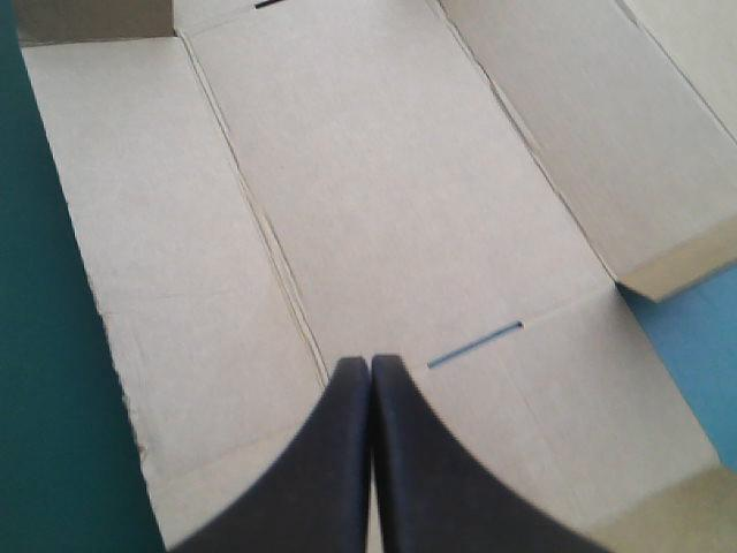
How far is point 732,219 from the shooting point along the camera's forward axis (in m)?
0.350

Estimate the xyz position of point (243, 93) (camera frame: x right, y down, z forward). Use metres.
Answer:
(-0.083, -0.107, 0.394)

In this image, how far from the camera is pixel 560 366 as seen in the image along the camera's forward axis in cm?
32.6

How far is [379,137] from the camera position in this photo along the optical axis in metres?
0.378

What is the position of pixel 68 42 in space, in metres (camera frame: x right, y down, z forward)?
(-0.210, -0.147, 0.409)

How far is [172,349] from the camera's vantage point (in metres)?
0.331

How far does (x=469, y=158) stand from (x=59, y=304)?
269 mm

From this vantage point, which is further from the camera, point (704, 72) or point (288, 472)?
point (704, 72)

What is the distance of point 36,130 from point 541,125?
337 millimetres

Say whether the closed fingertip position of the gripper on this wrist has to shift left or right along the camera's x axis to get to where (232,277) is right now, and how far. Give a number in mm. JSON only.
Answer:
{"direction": "left", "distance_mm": 82}

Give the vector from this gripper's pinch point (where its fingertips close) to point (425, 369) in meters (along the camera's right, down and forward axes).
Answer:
(0.034, 0.038, 0.207)

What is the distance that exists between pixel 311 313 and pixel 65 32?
0.877 feet

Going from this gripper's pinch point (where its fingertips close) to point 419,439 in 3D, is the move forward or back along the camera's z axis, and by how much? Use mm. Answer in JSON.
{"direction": "back", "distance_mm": 37}

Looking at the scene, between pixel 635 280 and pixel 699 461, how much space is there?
102 mm

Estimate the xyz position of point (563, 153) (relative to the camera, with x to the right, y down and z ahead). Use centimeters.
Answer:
(12.9, -6.1, 37.0)

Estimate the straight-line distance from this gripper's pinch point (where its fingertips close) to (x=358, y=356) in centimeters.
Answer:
21.1

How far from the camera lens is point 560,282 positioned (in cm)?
34.1

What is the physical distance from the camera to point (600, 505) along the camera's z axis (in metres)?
0.304

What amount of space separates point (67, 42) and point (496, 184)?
31.7 cm

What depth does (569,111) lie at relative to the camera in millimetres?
380

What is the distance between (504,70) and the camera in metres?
0.393

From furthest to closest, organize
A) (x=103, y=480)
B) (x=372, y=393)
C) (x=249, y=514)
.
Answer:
1. (x=103, y=480)
2. (x=372, y=393)
3. (x=249, y=514)

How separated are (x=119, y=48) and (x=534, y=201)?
30.7 cm

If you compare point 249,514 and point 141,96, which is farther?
point 141,96

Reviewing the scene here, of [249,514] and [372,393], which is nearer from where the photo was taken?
[249,514]

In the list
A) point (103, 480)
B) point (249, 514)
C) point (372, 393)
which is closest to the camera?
point (249, 514)

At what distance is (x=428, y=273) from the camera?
1.131 feet
